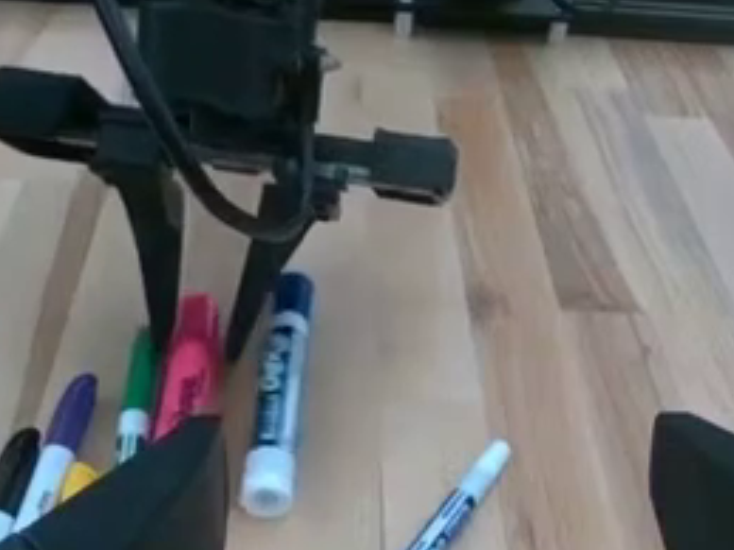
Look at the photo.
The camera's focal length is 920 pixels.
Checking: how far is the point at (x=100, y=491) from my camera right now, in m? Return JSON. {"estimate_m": 0.083}
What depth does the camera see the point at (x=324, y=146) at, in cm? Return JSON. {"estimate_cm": 35.8}
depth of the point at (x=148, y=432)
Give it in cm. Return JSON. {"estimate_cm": 34.5}
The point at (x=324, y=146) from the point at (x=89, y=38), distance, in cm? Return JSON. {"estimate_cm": 30.1}
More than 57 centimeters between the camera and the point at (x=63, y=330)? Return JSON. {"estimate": false}
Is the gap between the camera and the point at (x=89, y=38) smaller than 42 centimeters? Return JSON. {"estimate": false}
